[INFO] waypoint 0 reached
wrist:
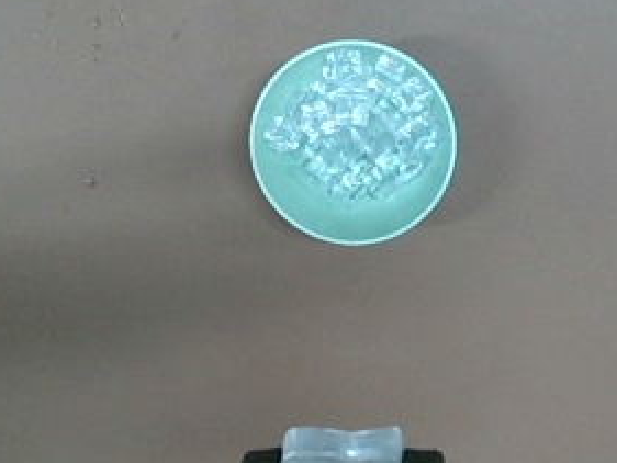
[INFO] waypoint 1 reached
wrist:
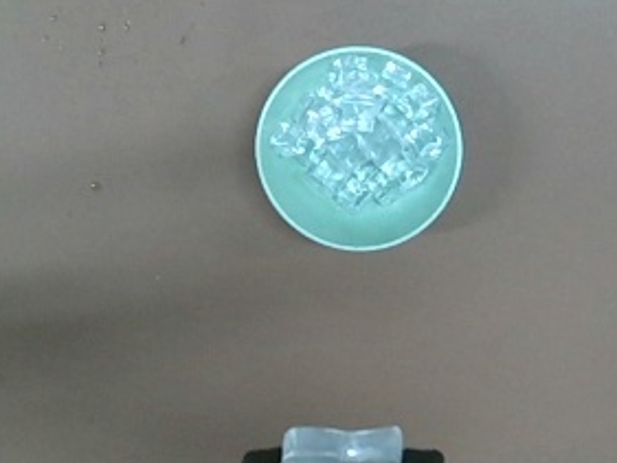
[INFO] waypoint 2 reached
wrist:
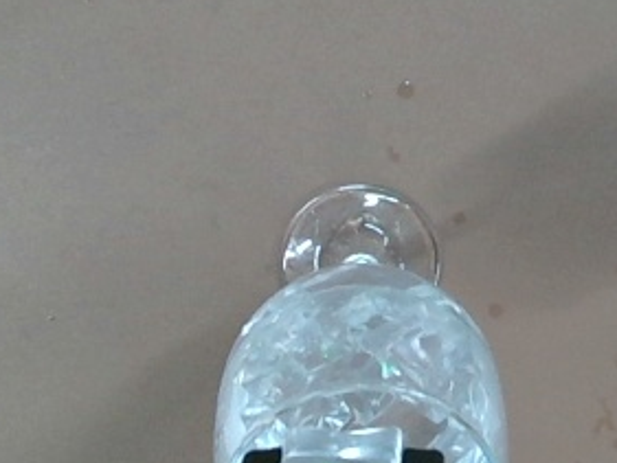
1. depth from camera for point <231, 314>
38.8 cm.
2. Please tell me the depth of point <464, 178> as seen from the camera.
36.4 cm.
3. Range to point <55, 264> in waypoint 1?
65.3 cm.
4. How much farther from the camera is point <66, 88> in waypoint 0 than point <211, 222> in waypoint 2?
24.0 cm.
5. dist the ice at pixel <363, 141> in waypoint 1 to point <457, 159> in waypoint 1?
6.6 cm.
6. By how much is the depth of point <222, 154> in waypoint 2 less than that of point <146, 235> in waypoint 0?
26.8 cm.
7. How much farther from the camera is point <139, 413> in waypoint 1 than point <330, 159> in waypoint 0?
9.8 cm.
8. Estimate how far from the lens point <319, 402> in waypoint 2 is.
18.6 cm.
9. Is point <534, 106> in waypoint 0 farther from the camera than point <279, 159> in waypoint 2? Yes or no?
Yes.
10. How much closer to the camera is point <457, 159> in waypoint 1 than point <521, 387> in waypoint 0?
8.6 cm.
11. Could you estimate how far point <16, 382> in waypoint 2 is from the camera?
40.3 cm.
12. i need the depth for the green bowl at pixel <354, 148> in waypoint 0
57.2 cm.
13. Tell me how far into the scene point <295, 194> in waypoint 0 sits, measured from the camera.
57.7 cm.
